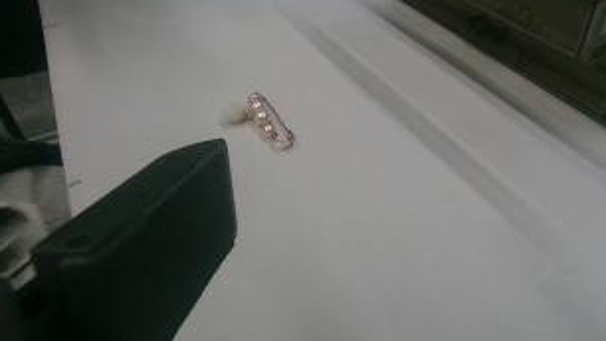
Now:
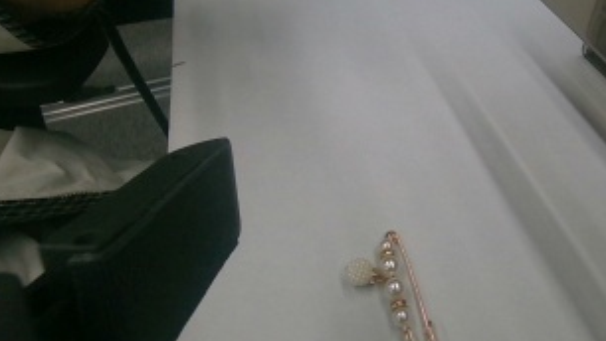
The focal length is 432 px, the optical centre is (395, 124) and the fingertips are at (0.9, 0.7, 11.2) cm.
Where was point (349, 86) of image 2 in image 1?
[216, 26]
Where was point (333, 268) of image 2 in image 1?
[211, 115]
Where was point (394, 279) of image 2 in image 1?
[261, 111]
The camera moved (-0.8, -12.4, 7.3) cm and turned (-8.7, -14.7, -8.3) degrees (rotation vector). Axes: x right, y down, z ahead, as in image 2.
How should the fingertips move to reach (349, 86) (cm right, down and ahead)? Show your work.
Match in image 1: (216, 26)
Lens distortion: small
With the camera's turn undone = (216, 26) rotated by (8.7, 14.7, 8.3) degrees = (350, -54)
Parallax in y = -54 - 86 = -140 px
Pixels from centre = -54 - 124 = -178 px
Depth = (focal length * move down - pixels from centre * move ahead) / parallax = (432 * (-12.4) - (-178) * 7.3) / (-140) = (-5356.8 - (-1299.4)) / (-140) = -4057.4 / (-140) = 29.0 cm
Right of the camera = (x - centre x) * depth / focal length = (349 - 395) * 29.0 / 432 = -3.1 cm
Down from the camera = (y - centre y) * depth / focal length = (86 - 124) * 29.0 / 432 = -2.6 cm
From the fingertips = (right, down, depth) - fingertips = (-3.1, -2.6, 29.0) - (0.9, 0.7, 11.2) = (-4.0, -3.3, 17.8) cm
Between the fingers? no
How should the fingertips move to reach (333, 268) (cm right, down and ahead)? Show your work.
Match in image 1: (211, 115)
Lens distortion: small
With the camera's turn undone = (211, 115) rotated by (8.7, 14.7, 8.3) degrees = (337, 34)
Parallax in y = 34 - 268 = -234 px
Pixels from centre = 34 - 124 = -90 px
Depth = (focal length * move down - pixels from centre * move ahead) / parallax = (432 * (-12.4) - (-90) * 7.3) / (-234) = (-5356.8 - (-657)) / (-234) = -4699.8 / (-234) = 20.1 cm
Right of the camera = (x - centre x) * depth / focal length = (333 - 395) * 20.1 / 432 = -2.9 cm
Down from the camera = (y - centre y) * depth / focal length = (268 - 124) * 20.1 / 432 = 6.7 cm
From the fingertips = (right, down, depth) - fingertips = (-2.9, 6.7, 20.1) - (0.9, 0.7, 11.2) = (-3.8, 6.0, 8.9) cm
Between the fingers? no
